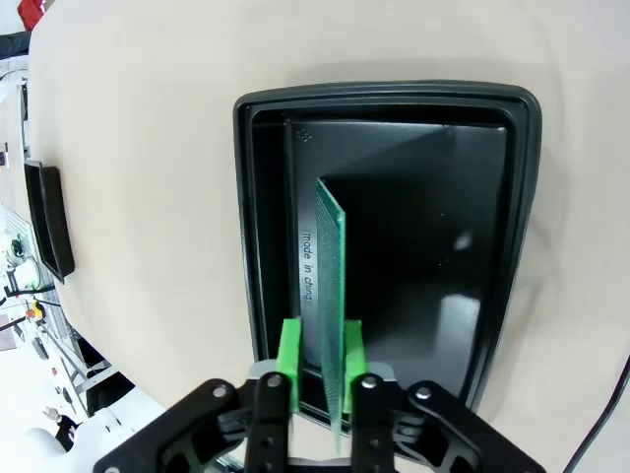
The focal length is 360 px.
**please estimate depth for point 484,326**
approx. 0.141 m

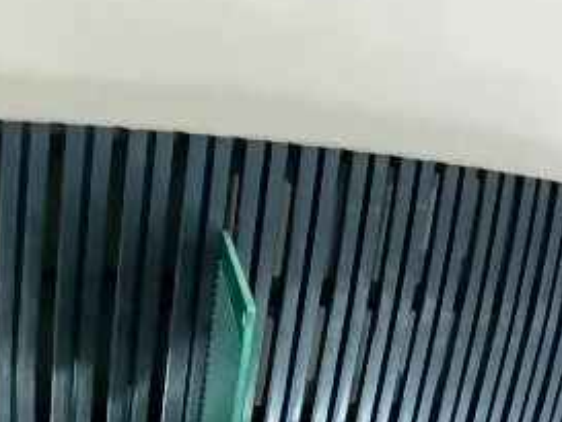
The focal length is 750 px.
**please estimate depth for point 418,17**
approx. 0.237 m

